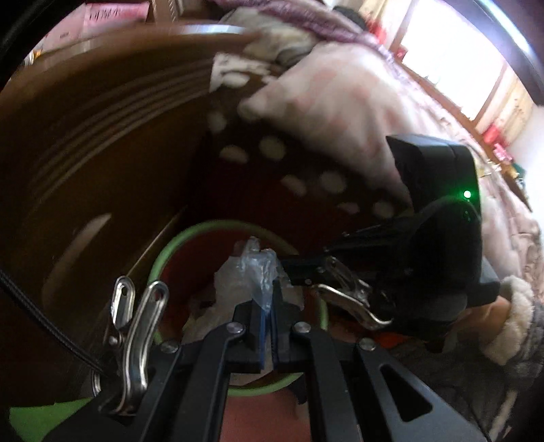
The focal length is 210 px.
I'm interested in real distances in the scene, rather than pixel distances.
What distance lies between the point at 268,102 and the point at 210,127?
84 millimetres

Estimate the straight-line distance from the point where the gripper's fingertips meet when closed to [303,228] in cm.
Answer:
21.4

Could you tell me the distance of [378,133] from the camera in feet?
0.628

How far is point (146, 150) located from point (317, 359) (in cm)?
19.2

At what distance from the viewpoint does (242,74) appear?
21.8 centimetres

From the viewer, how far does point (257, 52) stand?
0.887 feet

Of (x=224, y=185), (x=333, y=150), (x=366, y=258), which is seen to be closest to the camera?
(x=366, y=258)

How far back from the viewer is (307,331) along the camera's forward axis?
76 millimetres

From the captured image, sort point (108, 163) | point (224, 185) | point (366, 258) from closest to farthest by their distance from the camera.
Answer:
point (108, 163) < point (366, 258) < point (224, 185)

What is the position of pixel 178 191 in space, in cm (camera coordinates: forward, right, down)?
(25.2, -11.4, -5.1)

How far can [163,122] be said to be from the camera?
151mm

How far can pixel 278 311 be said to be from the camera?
0.091m

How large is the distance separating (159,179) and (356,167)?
223mm

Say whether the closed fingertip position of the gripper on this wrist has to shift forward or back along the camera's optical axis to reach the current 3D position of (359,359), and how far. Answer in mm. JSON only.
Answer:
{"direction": "back", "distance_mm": 72}

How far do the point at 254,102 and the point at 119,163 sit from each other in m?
0.161

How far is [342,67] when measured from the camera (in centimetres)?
18.4

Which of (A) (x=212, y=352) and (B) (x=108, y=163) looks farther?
(B) (x=108, y=163)

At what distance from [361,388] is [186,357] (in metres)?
0.064

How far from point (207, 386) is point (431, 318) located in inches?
4.76

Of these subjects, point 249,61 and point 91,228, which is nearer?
point 91,228

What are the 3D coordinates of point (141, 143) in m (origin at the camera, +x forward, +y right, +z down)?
(0.141, -0.104, -0.073)

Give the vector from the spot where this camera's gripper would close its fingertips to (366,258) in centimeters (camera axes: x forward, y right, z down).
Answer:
(2.4, 8.1, -1.1)

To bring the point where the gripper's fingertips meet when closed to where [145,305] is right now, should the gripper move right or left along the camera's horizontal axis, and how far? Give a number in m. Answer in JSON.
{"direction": "left", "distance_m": 0.050}

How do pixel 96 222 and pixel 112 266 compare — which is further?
pixel 112 266

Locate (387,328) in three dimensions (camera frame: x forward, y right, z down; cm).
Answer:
(10.3, 7.5, 6.1)

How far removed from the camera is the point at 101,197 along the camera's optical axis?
0.124m

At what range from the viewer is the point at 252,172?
28.0cm
